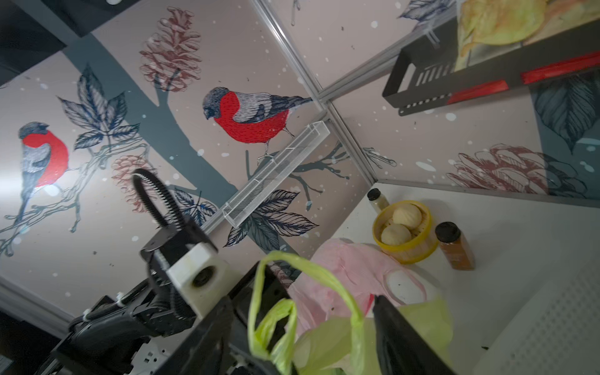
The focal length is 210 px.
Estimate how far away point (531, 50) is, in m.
0.23
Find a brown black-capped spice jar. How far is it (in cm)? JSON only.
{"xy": [454, 248], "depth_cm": 43.4}
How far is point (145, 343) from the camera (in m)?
0.42
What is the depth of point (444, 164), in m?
0.66
